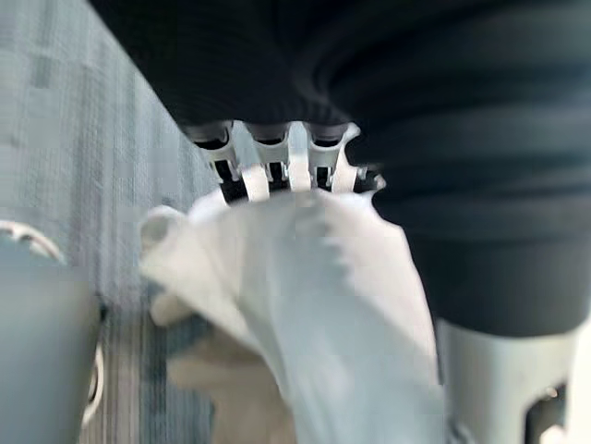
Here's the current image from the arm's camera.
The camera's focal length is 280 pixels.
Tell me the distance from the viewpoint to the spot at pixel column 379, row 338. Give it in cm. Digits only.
12.2
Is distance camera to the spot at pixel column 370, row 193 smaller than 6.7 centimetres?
No.
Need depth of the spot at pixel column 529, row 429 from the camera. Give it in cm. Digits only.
6.8
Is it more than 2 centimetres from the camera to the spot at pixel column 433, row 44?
Yes.
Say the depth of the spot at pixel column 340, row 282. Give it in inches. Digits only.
5.4
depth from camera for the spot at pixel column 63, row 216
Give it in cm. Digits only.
49.4
